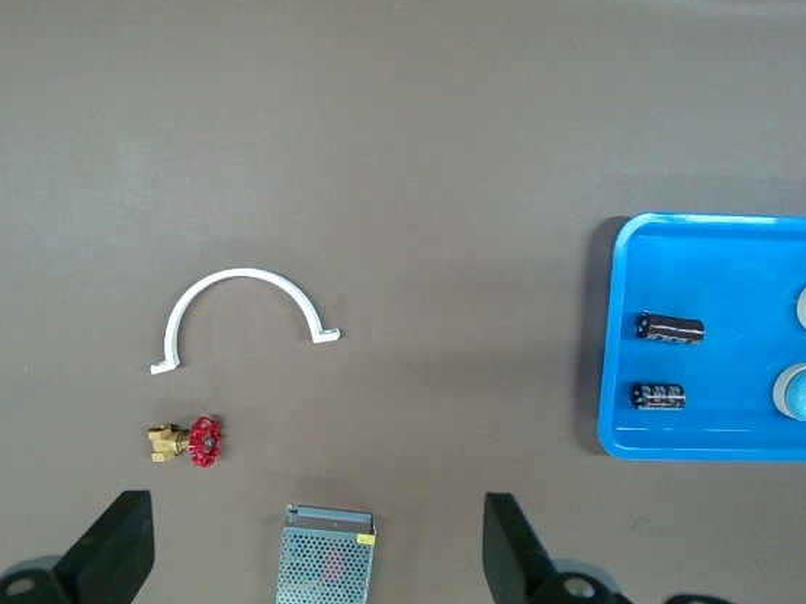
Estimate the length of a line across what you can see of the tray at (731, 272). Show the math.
Real size ≈ 26.4 cm
Opposite edges: (705, 460), (708, 214)
Size in pixels = sqrt((708 - 705)^2 + (460 - 214)^2) = 246 px
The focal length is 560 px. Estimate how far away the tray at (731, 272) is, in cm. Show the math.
Depth = focal length * real size / size in pixels = 560 * 26.4 / 246 = 60.1 cm
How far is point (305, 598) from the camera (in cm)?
61.6
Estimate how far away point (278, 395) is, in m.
0.615
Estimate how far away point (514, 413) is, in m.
0.625
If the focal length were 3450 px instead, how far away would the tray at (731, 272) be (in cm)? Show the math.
Depth = focal length * real size / size in pixels = 3450 * 26.4 / 246 = 370.2 cm
